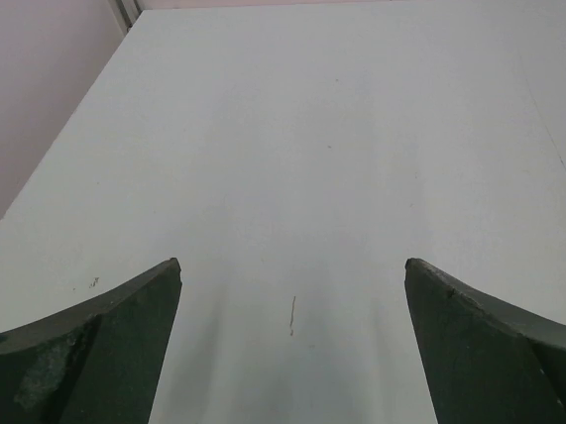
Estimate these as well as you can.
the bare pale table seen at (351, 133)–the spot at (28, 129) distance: 31.6 centimetres
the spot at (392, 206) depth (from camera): 27.6 centimetres
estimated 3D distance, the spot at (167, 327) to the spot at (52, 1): 43.7 centimetres
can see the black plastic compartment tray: False
